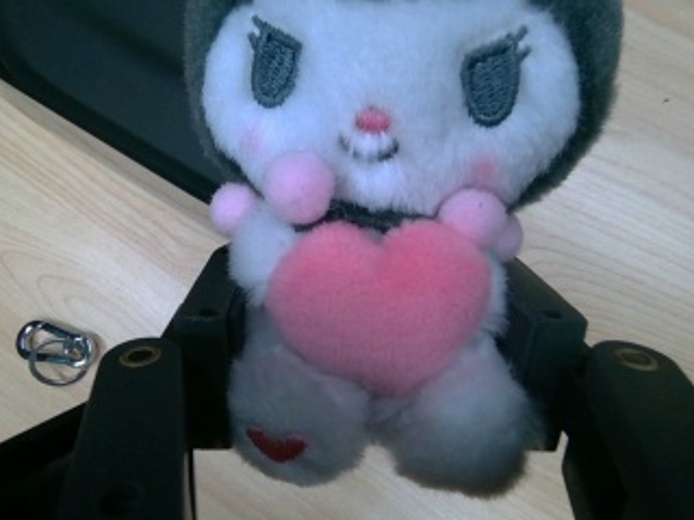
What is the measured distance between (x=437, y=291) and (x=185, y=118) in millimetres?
232

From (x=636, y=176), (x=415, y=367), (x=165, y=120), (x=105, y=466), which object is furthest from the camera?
(x=165, y=120)

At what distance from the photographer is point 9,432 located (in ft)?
0.861

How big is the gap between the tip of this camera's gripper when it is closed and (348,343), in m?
0.046

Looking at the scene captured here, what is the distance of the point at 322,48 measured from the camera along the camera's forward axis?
0.214 feet

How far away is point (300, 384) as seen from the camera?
0.070 metres

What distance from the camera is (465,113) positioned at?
6.8cm

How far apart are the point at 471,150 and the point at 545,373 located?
36mm

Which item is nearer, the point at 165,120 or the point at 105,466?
the point at 105,466

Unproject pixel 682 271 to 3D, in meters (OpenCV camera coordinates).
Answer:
(0.161, 0.006, 0.235)

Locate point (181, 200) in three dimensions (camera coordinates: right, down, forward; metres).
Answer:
(-0.092, -0.033, 0.257)

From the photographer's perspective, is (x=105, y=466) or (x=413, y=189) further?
(x=413, y=189)

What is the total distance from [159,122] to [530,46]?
238 mm

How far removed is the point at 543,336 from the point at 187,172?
226 mm

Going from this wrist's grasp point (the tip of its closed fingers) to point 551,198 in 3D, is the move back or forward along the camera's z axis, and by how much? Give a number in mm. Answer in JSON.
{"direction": "forward", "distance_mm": 128}

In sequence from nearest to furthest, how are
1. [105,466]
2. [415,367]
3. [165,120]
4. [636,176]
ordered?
[105,466] → [415,367] → [636,176] → [165,120]

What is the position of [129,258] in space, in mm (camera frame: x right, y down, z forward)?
(-123, -1, 259)

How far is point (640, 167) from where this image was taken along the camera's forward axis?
0.238 meters

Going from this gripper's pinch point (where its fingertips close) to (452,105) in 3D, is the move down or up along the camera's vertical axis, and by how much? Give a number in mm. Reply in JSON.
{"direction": "up", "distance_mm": 28}

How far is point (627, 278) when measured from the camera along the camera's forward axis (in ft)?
0.776

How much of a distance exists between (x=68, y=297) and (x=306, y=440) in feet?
0.808

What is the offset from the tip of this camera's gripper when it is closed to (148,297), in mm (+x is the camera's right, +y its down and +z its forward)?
(-113, 15, 145)

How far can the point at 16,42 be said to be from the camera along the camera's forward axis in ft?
0.882

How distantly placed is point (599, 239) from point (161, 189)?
9.08 inches

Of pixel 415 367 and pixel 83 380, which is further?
pixel 83 380

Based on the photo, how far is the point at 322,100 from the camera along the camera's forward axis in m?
0.067

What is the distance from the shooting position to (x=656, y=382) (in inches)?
2.56
